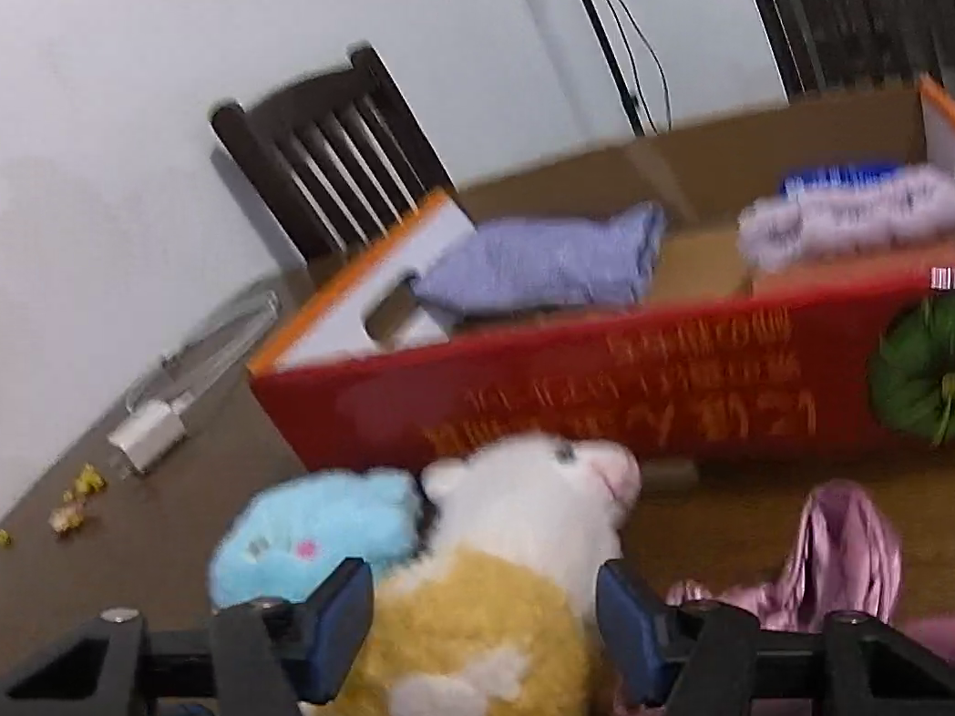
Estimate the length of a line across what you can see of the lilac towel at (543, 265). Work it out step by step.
Physical size: about 15.0 cm
Edges: (409, 283), (659, 250)
Size in pixels = sqrt((659 - 409)^2 + (283 - 250)^2) = 252 px
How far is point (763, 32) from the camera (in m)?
1.457
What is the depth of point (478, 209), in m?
0.451
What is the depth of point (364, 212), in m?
0.976
